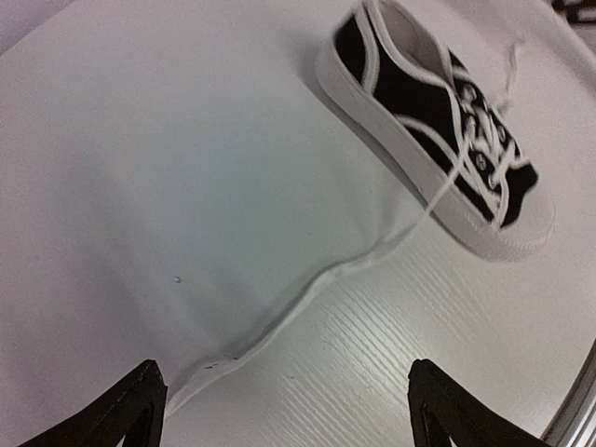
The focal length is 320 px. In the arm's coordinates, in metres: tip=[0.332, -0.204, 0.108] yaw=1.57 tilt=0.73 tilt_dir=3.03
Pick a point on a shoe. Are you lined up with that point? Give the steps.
Shoe: at (386, 70)
Spot straight below the gripper: (273, 346)
Gap right in the picture ≈ 0.068 m
Gap up in the picture ≈ 0.169 m
Picture right, in the arm's axes = (cos(yaw), sin(yaw)) = (cos(1.57), sin(1.57)) = (0.001, 1.000)
Picture up, in the arm's axes = (-sin(yaw), cos(yaw)) = (-1.000, 0.001)
Move = gap right × picture right + gap up × picture up = 0.068 × (0.001, 1.000) + 0.169 × (-1.000, 0.001) = (-0.169, 0.068) m
Target = tip + move = (0.332, -0.204) + (-0.169, 0.068) = (0.163, -0.136) m
Distance to move = √((-0.169)² + 0.068²) = 0.182 m
Lined up (within 0.02 m)? 0.182 ≥ 0.02, so no
